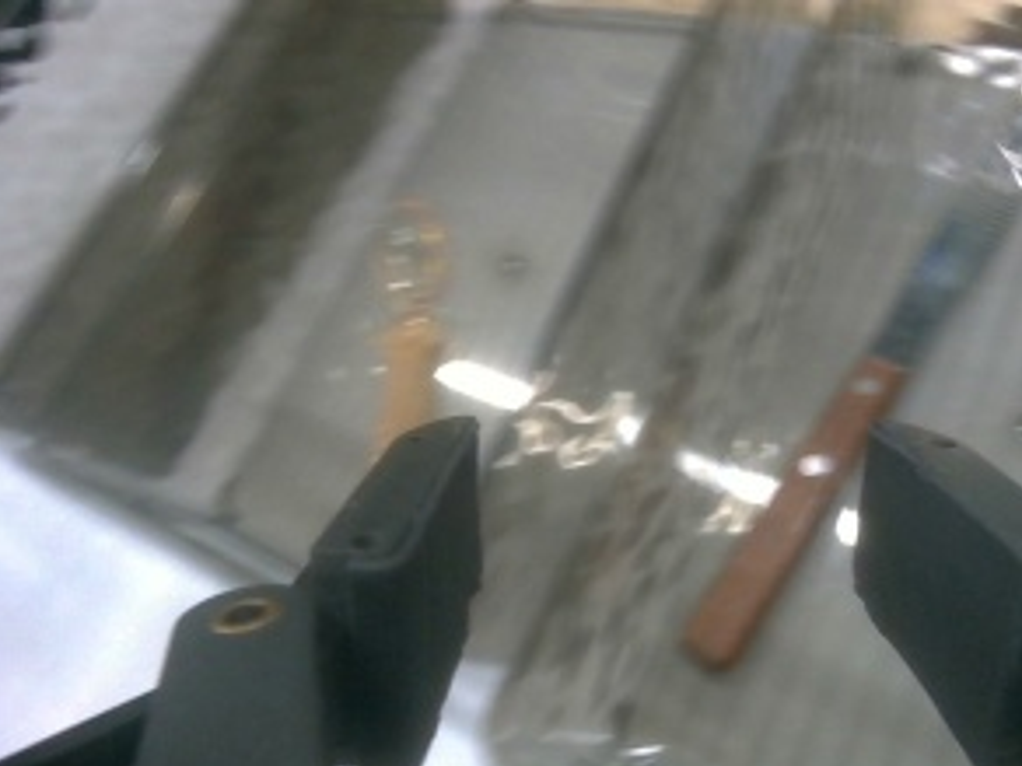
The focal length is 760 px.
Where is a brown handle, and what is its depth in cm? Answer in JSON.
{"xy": [733, 606], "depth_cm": 20.7}
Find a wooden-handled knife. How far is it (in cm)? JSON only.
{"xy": [964, 243], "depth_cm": 23.6}
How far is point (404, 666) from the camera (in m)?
0.07
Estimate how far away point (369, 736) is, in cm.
7.3
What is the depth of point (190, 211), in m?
0.28
